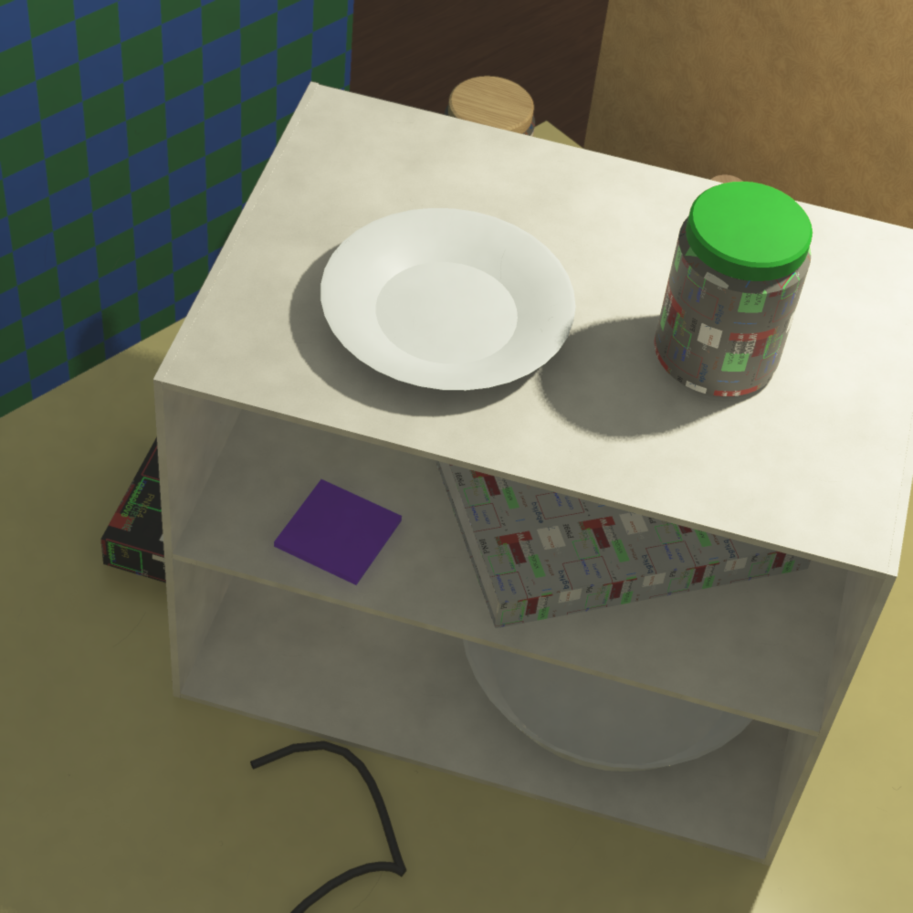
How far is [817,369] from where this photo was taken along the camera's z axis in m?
1.19

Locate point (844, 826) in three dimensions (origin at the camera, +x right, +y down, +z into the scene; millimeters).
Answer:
(285, 271, 1379)

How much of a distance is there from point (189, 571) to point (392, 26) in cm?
213.2

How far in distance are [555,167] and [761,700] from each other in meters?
0.39

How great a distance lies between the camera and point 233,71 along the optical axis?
1.98 meters

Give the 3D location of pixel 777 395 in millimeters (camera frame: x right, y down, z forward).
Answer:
(200, -38, 1170)

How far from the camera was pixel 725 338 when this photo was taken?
3.673 ft

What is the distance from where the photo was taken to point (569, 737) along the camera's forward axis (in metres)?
1.40

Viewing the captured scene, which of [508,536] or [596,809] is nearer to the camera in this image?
[508,536]

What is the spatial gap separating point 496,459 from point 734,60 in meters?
0.76

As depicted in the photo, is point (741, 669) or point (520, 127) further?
point (520, 127)

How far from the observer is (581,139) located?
10.288 ft

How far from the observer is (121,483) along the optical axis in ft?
5.02

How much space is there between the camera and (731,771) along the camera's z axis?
54.91 inches

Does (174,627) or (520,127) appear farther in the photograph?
(520,127)

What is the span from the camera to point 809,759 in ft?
4.08

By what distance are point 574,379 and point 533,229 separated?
135 millimetres
